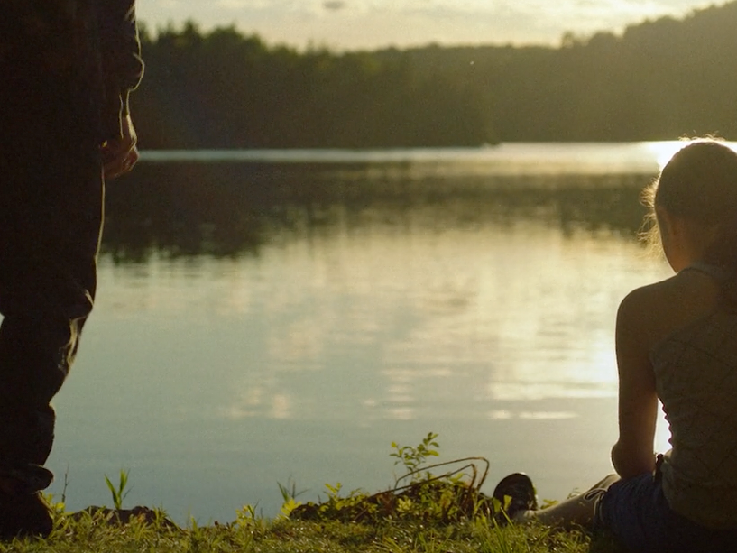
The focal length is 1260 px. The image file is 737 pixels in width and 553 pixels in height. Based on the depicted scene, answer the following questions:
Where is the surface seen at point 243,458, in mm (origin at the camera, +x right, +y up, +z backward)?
(-894, -1298, -9084)

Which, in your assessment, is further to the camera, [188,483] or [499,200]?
[499,200]

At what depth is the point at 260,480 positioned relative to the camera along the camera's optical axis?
8.47m

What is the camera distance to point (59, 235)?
10.5ft

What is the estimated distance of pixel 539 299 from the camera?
17356mm

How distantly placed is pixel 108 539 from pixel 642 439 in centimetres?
150

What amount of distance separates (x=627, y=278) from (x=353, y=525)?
637 inches

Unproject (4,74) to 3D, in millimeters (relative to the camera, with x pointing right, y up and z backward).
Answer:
(-907, 503, -3132)

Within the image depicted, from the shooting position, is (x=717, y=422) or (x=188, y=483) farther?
(x=188, y=483)

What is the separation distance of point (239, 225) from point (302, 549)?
87.2ft

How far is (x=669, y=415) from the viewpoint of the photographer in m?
3.30

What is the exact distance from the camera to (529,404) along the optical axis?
10.8m

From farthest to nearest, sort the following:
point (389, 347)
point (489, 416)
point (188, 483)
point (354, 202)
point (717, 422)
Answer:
1. point (354, 202)
2. point (389, 347)
3. point (489, 416)
4. point (188, 483)
5. point (717, 422)

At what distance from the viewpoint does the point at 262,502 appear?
778cm

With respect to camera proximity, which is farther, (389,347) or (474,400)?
(389,347)

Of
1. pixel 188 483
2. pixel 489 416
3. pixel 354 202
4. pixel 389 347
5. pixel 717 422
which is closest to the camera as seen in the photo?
pixel 717 422

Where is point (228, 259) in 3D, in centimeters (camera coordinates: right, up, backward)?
(-245, 30, -2211)

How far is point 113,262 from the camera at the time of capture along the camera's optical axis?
70.5 ft

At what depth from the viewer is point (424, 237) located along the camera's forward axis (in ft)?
85.8

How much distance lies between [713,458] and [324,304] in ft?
45.0

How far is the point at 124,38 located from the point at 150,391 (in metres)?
8.14

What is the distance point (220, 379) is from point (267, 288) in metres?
6.58

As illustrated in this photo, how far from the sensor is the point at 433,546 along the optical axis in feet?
11.1
